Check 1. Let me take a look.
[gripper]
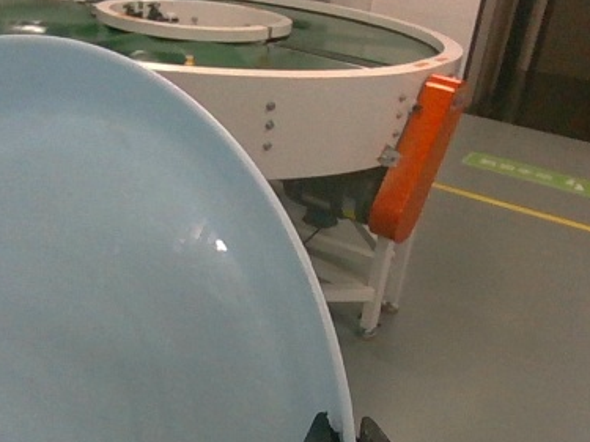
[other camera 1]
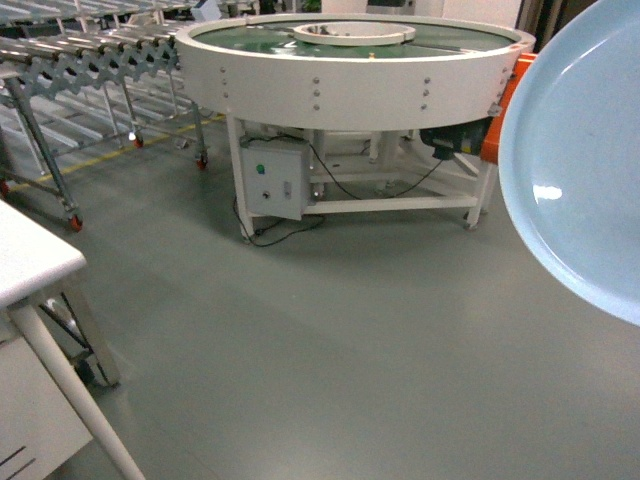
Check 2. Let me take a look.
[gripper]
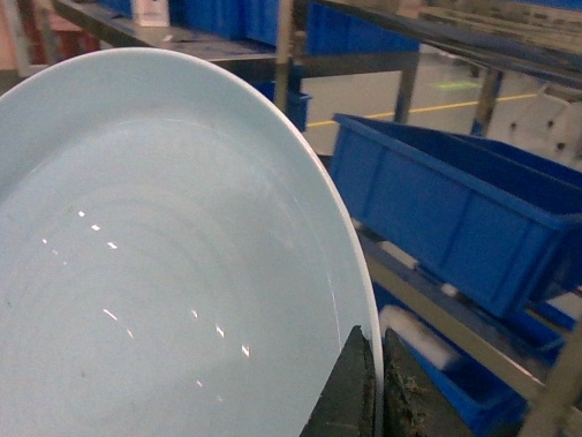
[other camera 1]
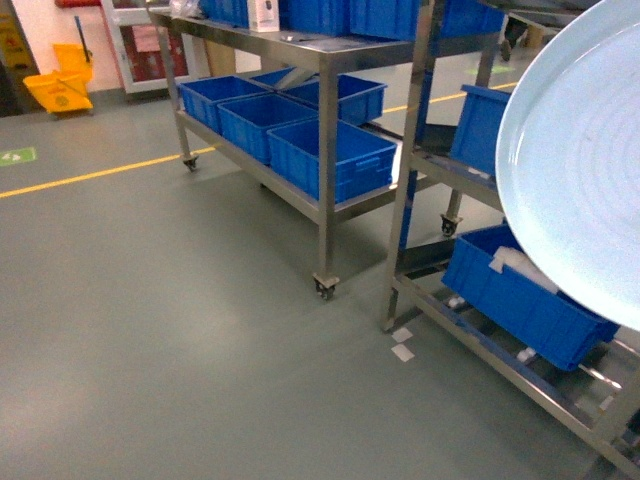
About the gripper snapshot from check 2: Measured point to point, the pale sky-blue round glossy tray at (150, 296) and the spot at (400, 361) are 0.083 m apart.
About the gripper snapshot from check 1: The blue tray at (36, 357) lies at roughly 0.136 m from the camera.
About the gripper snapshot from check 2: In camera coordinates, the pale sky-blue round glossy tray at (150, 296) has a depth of 0.139 m.
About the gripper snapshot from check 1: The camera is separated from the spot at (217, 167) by 0.123 m.
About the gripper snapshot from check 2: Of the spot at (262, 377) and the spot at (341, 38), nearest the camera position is the spot at (262, 377).
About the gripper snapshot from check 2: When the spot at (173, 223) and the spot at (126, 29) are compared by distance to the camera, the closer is the spot at (173, 223).
